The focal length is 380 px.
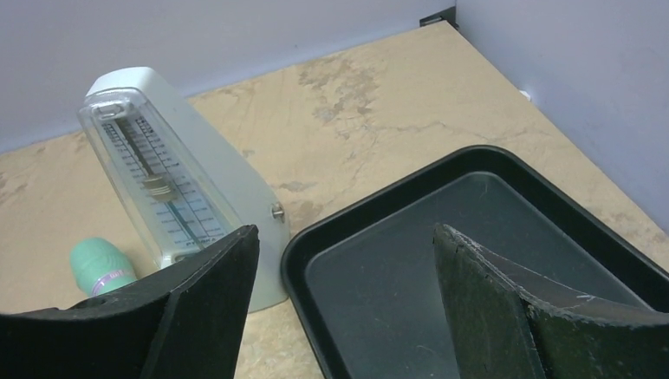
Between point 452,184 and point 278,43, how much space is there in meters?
0.381

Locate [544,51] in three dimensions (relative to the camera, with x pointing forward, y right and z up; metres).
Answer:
(0.428, 0.246, 0.161)

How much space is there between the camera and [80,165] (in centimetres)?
53.0

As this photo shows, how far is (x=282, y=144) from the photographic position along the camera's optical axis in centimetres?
46.6

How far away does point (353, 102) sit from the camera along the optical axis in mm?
492

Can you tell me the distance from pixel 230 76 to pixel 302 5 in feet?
0.528

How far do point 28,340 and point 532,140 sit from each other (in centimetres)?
42.3

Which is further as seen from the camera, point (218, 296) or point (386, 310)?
point (386, 310)

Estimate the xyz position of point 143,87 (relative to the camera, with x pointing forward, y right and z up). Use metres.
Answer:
(0.216, -0.109, 0.058)

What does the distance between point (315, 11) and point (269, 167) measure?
28.2 cm

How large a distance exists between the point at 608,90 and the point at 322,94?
33.0 centimetres

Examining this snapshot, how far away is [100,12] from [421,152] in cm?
47.3

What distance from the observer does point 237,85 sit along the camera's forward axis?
0.583 metres

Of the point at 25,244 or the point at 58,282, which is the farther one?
the point at 25,244

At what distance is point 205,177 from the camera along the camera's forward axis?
0.252 metres

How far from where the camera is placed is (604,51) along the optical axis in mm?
344

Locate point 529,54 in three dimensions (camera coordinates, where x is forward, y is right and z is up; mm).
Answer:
(459, 244, 169)

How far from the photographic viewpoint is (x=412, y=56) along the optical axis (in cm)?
53.5

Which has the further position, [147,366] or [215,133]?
[215,133]

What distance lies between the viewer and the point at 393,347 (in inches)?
11.07

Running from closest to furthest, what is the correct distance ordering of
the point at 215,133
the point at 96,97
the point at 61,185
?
the point at 96,97 < the point at 215,133 < the point at 61,185

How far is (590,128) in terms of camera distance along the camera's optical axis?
390 mm

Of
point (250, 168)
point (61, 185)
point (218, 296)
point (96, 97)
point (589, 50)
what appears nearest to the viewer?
point (218, 296)
